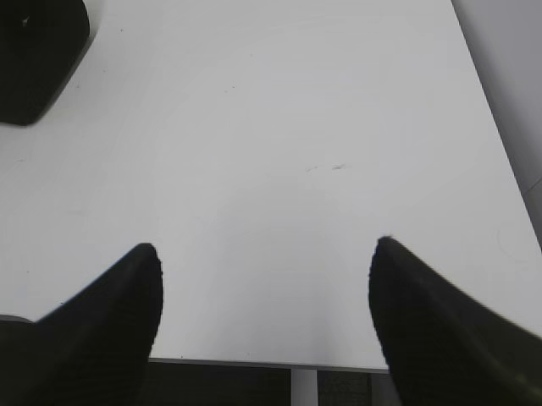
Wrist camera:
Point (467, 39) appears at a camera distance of 21.7 inches.
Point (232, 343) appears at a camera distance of 11.9 inches.
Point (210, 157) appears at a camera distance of 15.4 inches.
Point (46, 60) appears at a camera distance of 15.5 inches.
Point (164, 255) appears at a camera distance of 13.2 inches.
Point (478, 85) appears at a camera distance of 18.6 inches.
